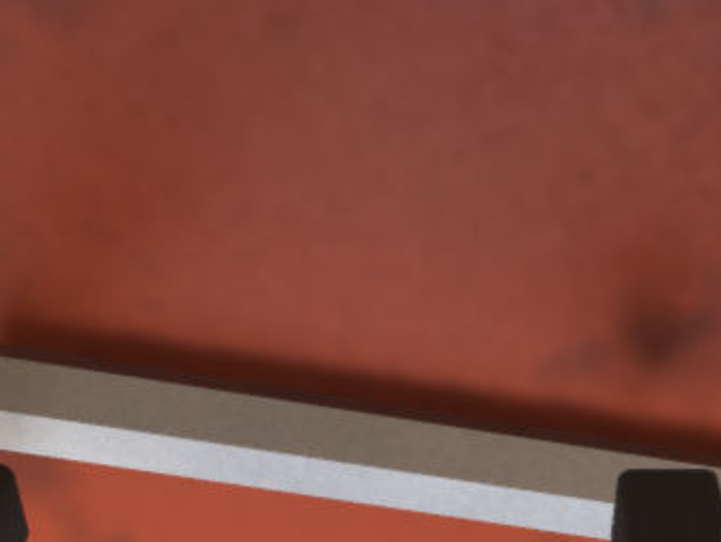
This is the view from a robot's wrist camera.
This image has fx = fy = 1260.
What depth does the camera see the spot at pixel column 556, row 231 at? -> Around 10.6 centimeters.
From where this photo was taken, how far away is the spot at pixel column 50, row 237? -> Depth: 11.1 centimeters.
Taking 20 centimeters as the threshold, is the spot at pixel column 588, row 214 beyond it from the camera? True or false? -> False.
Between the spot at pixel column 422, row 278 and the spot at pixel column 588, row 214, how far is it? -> 1.6 centimeters
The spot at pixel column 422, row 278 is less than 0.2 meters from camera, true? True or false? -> True.
